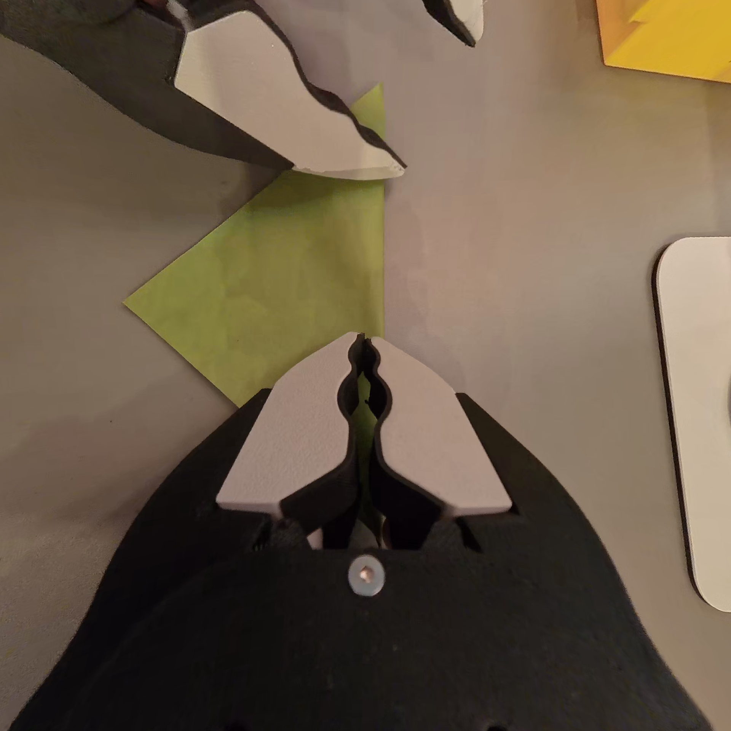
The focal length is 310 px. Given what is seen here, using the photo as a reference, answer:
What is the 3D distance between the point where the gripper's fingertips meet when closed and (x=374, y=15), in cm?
16.6

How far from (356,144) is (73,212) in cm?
11.6

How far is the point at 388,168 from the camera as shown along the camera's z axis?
13.4 cm

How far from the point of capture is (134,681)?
0.039 m

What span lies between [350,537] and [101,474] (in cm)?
10.5

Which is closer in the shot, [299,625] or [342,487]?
[299,625]

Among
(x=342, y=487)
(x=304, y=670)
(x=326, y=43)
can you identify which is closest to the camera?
(x=304, y=670)

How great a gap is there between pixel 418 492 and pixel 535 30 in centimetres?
25.9

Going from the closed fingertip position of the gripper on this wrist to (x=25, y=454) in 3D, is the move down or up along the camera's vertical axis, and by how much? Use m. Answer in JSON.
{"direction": "down", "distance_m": 0.044}

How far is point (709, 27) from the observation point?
16.3 centimetres

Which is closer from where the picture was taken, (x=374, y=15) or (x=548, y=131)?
(x=374, y=15)

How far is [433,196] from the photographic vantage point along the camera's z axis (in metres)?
0.158

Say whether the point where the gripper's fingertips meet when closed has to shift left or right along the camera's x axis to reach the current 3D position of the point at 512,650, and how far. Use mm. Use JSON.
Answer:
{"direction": "right", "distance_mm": 20}

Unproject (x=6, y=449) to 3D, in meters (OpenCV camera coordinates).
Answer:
(-0.134, 0.031, 0.114)

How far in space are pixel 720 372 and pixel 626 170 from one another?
5.42 inches

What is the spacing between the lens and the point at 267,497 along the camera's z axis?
0.064m

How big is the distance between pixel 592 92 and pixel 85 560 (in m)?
0.345

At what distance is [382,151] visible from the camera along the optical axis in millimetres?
125

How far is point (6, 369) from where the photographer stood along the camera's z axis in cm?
11.5

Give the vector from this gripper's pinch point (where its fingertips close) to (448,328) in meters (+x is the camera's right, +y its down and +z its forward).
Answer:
(0.042, -0.008, 0.013)

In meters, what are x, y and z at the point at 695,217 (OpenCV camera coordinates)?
(0.211, -0.095, 0.197)

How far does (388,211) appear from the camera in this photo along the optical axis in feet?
0.498

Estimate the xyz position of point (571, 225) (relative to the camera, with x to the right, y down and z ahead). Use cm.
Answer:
(11.8, -8.0, 17.6)

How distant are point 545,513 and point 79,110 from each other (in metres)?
0.212

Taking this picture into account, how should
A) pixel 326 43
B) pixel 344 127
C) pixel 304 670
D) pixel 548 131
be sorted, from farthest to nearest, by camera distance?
pixel 548 131
pixel 326 43
pixel 344 127
pixel 304 670

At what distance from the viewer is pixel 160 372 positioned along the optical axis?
0.127 meters

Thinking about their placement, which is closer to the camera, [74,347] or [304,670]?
[304,670]
